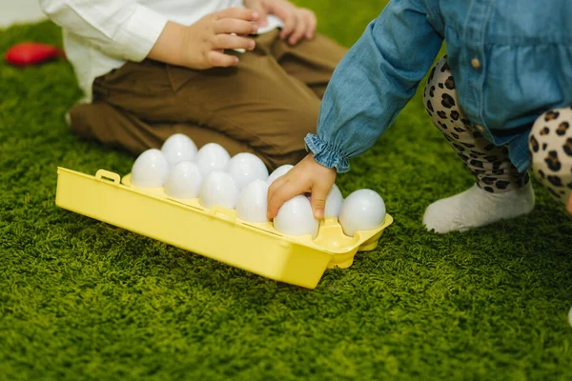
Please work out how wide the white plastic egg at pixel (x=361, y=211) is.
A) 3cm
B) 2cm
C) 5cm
C) 5cm
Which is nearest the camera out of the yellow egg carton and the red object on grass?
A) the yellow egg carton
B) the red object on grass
A) the yellow egg carton
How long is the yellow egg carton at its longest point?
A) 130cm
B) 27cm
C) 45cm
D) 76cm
B) 27cm
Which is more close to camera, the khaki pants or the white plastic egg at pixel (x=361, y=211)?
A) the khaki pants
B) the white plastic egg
B) the white plastic egg
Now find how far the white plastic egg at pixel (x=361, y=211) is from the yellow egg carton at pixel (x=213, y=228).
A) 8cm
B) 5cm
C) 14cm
C) 14cm
